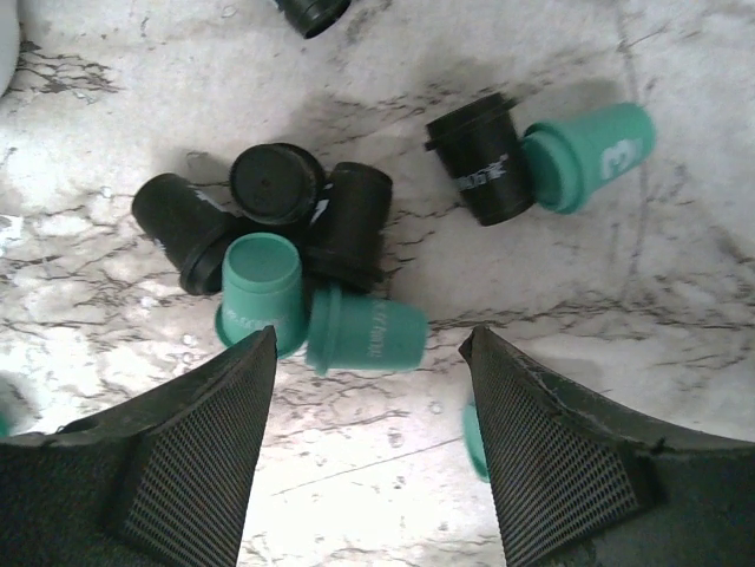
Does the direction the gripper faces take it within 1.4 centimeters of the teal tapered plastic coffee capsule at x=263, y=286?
Nope
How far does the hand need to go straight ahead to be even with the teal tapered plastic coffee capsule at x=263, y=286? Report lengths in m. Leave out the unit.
0.013
